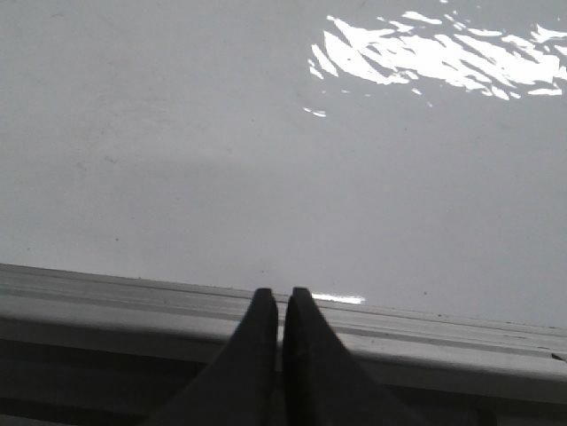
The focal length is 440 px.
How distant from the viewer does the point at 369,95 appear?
0.610 feet

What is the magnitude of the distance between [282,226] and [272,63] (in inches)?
2.75

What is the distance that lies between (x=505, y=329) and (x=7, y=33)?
9.09 inches

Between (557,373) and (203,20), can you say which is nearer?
(557,373)

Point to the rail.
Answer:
[134,297]

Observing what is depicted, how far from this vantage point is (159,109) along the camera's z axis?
0.18 m

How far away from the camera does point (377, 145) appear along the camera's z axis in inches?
7.10

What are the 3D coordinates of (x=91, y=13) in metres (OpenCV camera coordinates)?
(-0.081, -0.076, 0.185)

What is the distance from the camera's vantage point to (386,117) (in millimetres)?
184

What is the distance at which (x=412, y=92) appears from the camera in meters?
0.19

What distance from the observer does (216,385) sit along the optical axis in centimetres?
7.0

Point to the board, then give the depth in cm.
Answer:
(222, 160), 17.5 cm

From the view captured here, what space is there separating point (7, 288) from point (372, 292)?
0.436ft

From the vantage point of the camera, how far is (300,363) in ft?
0.27

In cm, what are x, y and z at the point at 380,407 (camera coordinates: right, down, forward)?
(1.4, 3.2, 6.6)

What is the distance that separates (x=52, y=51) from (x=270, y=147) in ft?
0.33

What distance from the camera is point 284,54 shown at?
18.7cm
